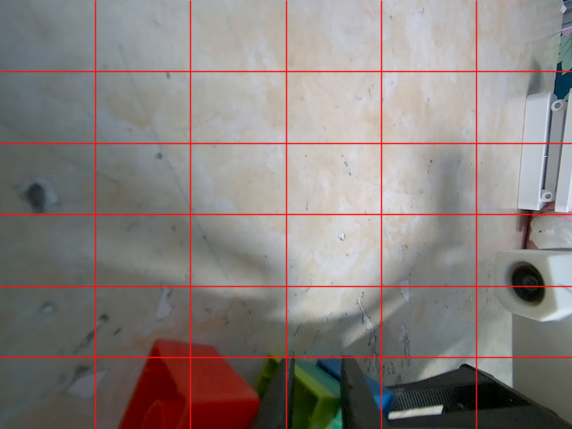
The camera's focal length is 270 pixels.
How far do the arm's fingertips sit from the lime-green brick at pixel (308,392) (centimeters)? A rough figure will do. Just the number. 1
